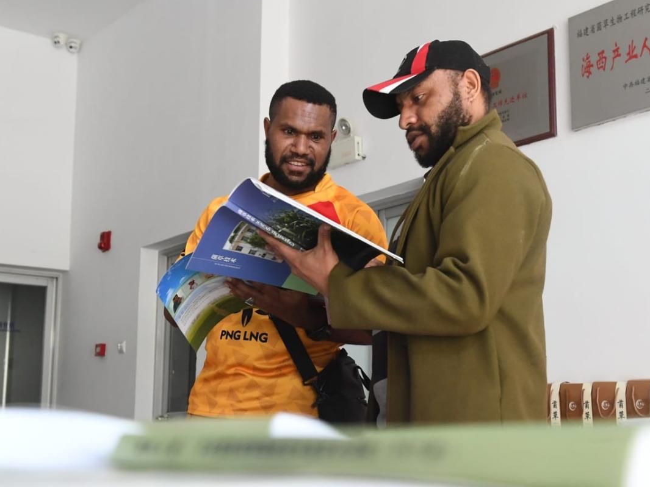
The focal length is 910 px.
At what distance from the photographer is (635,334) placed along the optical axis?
2945mm

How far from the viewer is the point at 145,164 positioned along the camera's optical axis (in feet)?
19.9

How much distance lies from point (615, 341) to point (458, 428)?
2.93m

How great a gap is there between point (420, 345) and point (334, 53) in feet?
11.2

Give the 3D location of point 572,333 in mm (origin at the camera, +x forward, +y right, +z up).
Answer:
(3175, 871, -316)

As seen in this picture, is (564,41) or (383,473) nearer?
(383,473)

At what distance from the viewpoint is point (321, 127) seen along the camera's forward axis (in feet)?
6.94

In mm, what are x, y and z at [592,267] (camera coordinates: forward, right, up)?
(3125, 929, -85)

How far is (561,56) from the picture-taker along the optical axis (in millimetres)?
3353

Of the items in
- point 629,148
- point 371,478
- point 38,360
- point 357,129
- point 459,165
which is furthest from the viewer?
point 38,360

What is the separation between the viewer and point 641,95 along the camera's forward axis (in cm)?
303

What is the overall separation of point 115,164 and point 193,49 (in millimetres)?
1212

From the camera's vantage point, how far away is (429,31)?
13.1 feet

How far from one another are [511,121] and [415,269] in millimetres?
2181

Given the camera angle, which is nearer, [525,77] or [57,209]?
[525,77]

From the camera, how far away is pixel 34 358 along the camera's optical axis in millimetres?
6877

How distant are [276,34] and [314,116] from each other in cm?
305

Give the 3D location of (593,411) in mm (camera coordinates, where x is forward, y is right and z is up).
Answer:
(2920, 872, -547)

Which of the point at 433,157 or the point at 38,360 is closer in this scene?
the point at 433,157

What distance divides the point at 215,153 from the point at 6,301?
2509mm

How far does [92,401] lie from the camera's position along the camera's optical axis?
6.30 meters

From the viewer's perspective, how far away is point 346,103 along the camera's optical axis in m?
4.46

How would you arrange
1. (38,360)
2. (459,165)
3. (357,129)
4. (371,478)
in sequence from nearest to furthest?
(371,478) → (459,165) → (357,129) → (38,360)
